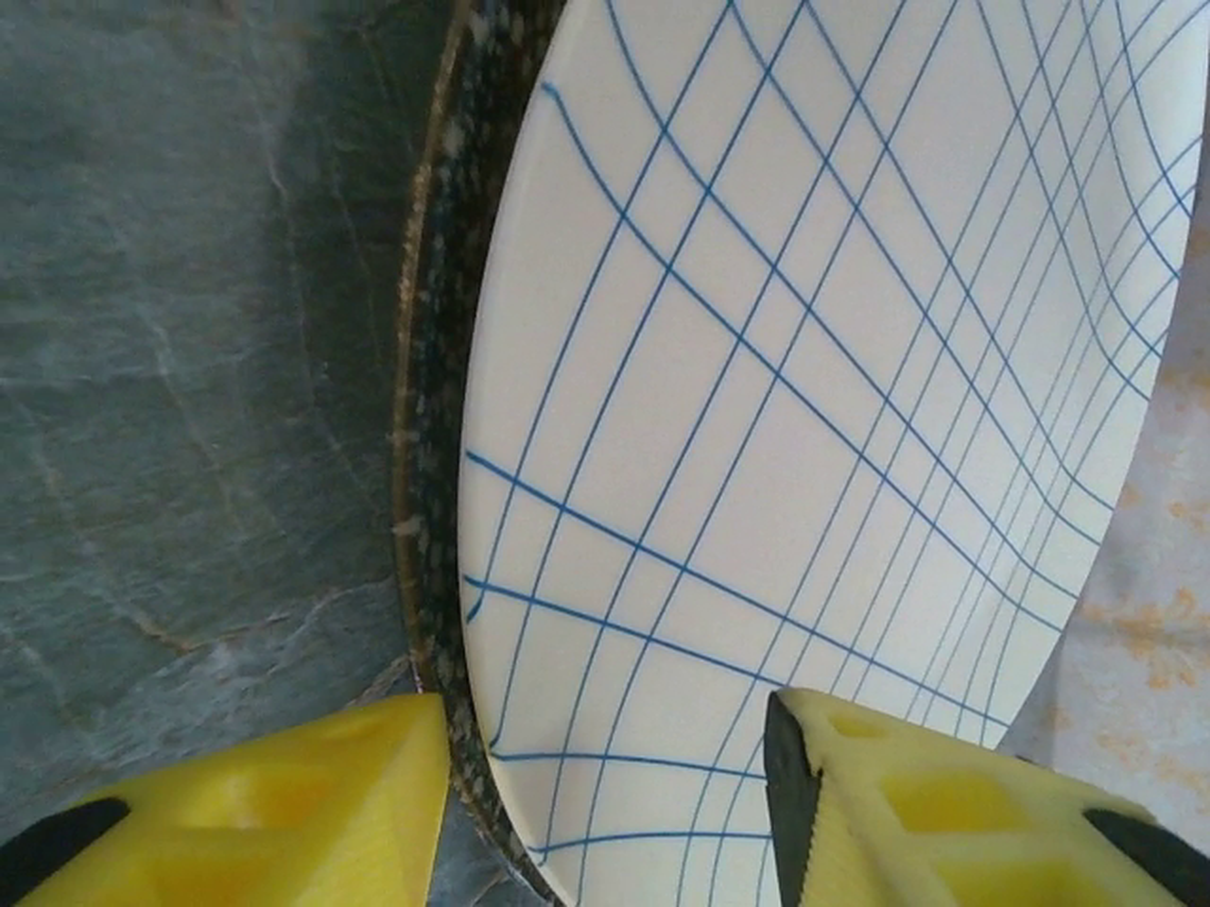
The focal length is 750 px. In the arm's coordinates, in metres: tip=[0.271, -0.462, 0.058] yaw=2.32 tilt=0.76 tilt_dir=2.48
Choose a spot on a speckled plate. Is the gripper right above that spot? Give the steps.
Speckled plate: at (439, 359)
Spot straight below the gripper: (527, 673)
Offset right in the picture ~ -0.008 m
Offset up in the picture ~ 0.046 m
Picture right, in the arm's axes = (cos(yaw), sin(yaw)) = (cos(2.32), sin(2.32)) = (-0.681, 0.732)
Picture up, in the arm's axes = (-sin(yaw), cos(yaw)) = (-0.732, -0.681)
Move = offset right * picture right + offset up * picture up = -0.008 * (-0.681, 0.732) + 0.046 * (-0.732, -0.681) = (-0.028, -0.037) m
Goal = tip + move = (0.271, -0.462) + (-0.028, -0.037) = (0.243, -0.499) m
Distance to move = sqrt((-0.028)**2 + (-0.037)**2) = 0.046 m
Lined up (within 0.02 m)? 0.046 >= 0.02, so no
